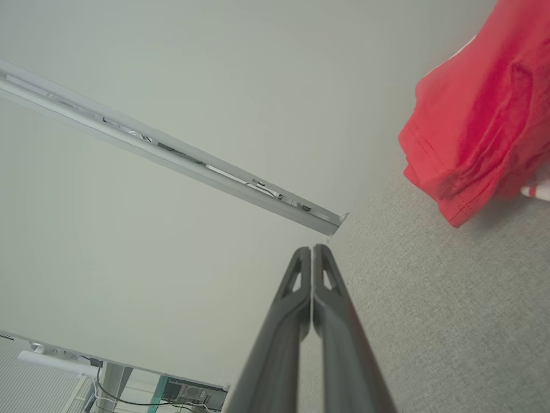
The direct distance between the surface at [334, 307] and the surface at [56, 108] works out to 80.8 cm.
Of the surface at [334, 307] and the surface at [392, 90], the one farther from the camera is the surface at [392, 90].
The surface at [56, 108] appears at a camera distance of 67.2 cm.
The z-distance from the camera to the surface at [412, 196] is 27.3 cm.
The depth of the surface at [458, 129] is 16.1 cm.
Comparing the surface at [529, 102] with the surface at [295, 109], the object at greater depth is the surface at [295, 109].
